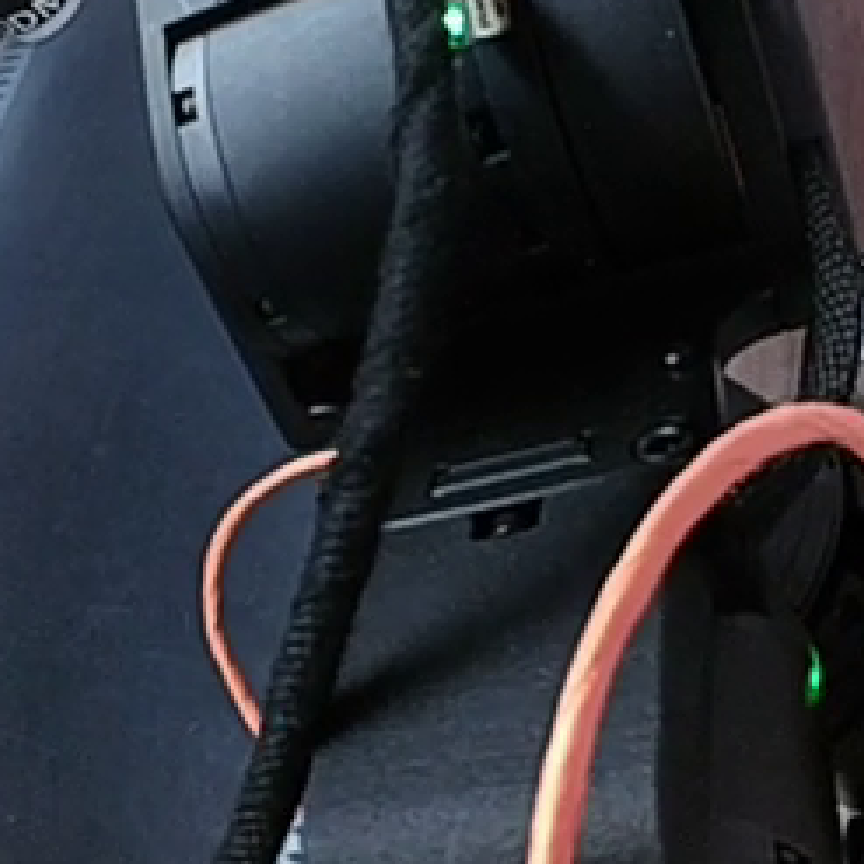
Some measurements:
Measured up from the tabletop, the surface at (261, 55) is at 13.5 in.
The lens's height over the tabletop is 17.0 in.
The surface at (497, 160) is 13.0 in above the tabletop.
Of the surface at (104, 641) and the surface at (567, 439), the surface at (567, 439) is higher.
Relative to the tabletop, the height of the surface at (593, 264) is 12.3 in.
